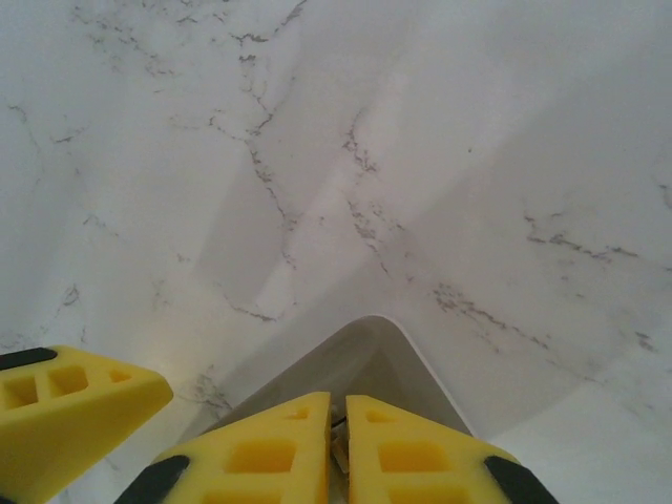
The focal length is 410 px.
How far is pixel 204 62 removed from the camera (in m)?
0.147

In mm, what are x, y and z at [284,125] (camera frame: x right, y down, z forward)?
(-17, -42, 133)

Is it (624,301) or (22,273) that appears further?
(22,273)

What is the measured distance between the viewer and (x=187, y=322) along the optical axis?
15.5 cm

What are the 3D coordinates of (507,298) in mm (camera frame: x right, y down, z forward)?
(44, 11, 104)

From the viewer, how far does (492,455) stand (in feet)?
0.209

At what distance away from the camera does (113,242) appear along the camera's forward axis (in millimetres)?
172

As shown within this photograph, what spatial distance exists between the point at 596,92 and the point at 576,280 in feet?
0.143

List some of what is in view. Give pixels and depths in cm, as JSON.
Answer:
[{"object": "table", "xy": [158, 158], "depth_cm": 15.9}]

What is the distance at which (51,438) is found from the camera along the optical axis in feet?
0.405

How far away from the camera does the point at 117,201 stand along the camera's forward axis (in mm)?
171

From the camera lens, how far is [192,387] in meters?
0.154

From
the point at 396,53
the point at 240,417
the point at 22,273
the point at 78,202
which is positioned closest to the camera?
the point at 396,53

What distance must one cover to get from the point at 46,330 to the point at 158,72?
0.133 m

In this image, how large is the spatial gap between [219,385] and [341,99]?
10.6 centimetres

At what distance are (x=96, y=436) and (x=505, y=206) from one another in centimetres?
14.5

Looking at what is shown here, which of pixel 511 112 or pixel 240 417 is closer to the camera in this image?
pixel 511 112

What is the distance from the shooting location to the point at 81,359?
0.135 meters
